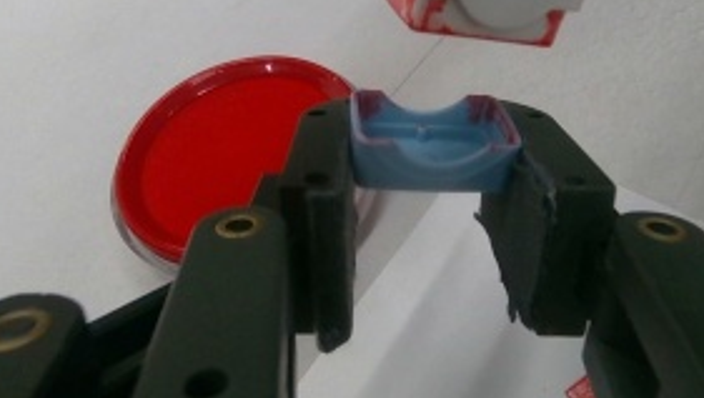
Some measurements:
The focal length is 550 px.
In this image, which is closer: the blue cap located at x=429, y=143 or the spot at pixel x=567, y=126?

The blue cap located at x=429, y=143, by the look of it.

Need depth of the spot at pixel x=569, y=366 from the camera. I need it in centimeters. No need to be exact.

About 12 centimeters.

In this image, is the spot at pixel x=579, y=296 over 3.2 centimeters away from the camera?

Yes

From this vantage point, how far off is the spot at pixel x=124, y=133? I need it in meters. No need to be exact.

0.20 meters or so.

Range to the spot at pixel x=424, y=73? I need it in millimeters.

Roughly 186 millimeters from the viewpoint.

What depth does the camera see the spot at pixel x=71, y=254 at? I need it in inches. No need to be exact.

7 inches or so.

